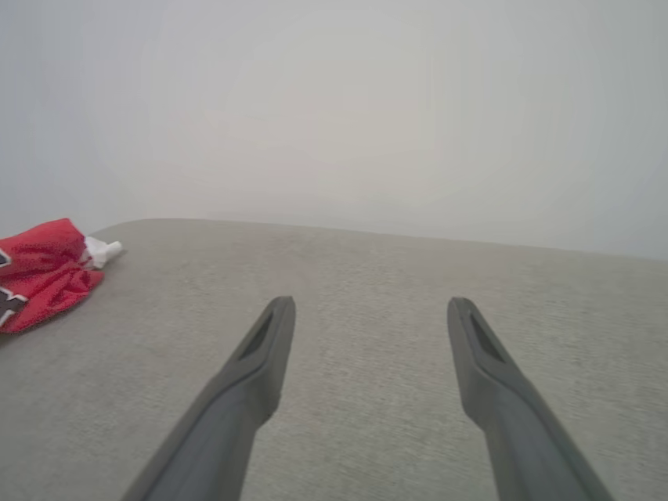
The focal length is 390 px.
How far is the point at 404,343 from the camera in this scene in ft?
0.860

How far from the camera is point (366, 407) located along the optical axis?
0.223 m

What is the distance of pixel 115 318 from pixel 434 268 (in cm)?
28.3

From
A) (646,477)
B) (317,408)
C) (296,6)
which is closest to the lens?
(646,477)

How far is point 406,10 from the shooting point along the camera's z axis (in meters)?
0.420

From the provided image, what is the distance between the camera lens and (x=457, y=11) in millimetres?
400

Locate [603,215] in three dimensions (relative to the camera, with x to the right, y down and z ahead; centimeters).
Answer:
(32.3, -4.1, 43.3)

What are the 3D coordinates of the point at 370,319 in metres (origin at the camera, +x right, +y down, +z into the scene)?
(0.028, 0.052, 0.289)

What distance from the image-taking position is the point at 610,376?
21.2 centimetres

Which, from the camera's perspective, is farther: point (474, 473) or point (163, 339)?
point (163, 339)

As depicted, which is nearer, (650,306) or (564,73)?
(650,306)

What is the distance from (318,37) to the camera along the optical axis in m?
0.477

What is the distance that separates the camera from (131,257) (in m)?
0.467

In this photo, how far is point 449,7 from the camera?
402 millimetres

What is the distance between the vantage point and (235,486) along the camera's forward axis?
72 millimetres

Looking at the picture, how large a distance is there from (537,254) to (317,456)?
26.3 cm

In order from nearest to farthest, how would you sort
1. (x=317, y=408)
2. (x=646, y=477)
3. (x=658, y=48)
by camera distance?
(x=646, y=477), (x=317, y=408), (x=658, y=48)

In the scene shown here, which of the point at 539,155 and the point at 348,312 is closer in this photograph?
the point at 348,312

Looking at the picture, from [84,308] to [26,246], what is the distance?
72 millimetres

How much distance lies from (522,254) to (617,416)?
179mm

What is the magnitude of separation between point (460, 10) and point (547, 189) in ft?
0.753

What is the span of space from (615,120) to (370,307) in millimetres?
342

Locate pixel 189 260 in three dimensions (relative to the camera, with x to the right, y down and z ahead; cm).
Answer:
(-15.5, 1.1, 43.3)
